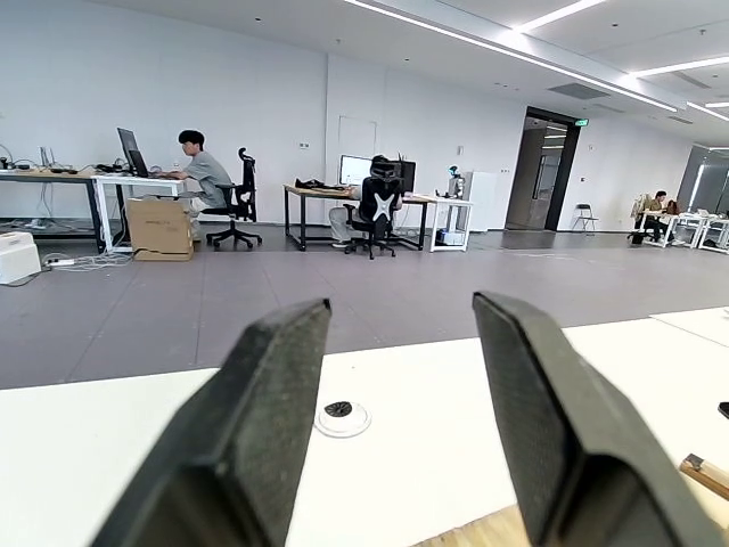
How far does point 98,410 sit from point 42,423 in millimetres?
45

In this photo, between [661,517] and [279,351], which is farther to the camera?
[279,351]

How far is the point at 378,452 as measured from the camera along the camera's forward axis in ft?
1.156

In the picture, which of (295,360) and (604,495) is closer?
(604,495)

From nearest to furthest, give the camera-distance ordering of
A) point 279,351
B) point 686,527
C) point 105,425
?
point 686,527, point 279,351, point 105,425

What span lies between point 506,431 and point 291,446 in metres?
0.047

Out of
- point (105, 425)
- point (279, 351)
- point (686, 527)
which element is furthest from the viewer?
point (105, 425)

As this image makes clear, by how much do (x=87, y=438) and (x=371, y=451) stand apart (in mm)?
275

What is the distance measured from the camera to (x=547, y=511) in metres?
0.063

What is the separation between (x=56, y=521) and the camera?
0.831 ft

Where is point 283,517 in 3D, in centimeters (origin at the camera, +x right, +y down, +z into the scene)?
(-1.9, 4.4, 6.8)

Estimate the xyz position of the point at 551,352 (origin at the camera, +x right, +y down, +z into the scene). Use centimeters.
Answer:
(3.2, 1.1, 6.4)

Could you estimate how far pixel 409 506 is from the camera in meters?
0.296

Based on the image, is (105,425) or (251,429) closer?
(251,429)

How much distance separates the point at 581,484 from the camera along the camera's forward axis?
0.056 meters

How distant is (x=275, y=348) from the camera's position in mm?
67

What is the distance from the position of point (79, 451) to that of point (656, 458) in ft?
1.404

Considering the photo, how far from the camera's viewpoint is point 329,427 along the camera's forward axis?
14.85 inches

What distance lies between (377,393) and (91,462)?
28.9cm

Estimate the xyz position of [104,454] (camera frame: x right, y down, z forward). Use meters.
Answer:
(-0.252, 0.149, 0.316)

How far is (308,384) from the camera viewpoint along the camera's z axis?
83 millimetres

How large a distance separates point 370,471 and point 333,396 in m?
0.116

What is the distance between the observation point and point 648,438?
2.14 inches
